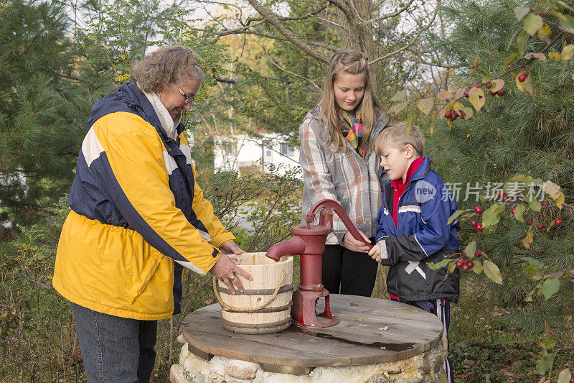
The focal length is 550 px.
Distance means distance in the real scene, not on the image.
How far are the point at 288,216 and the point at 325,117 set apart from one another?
189 cm

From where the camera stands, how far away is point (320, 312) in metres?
2.51

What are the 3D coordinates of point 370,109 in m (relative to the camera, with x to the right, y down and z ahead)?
(0.45, -0.44, 2.97)

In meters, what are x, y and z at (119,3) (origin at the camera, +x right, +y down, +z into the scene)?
(-1.45, -1.63, 4.75)

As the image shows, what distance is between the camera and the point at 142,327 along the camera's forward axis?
2.44 m

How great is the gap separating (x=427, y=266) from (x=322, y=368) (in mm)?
890

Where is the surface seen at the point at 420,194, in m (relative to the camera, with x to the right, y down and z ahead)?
(0.65, 0.01, 2.66)

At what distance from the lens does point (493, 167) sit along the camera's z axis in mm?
3516

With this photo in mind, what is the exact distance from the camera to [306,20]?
8.25 m

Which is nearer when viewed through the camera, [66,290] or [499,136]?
[66,290]

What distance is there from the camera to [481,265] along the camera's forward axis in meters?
1.78

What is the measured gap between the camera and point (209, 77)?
422 centimetres

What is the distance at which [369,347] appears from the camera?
6.75 ft

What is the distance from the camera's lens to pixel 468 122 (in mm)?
3500

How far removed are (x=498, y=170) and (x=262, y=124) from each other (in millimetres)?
7492

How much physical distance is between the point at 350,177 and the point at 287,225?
1.78m

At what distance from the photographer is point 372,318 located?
244 centimetres

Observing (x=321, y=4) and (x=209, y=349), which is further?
(x=321, y=4)

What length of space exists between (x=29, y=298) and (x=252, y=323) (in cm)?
240

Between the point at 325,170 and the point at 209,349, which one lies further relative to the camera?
the point at 325,170

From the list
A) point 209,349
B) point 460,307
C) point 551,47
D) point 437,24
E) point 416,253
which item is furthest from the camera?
point 437,24

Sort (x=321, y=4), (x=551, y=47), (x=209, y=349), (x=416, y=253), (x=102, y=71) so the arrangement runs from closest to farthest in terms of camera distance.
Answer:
(x=209, y=349) → (x=416, y=253) → (x=551, y=47) → (x=102, y=71) → (x=321, y=4)

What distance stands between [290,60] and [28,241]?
636cm
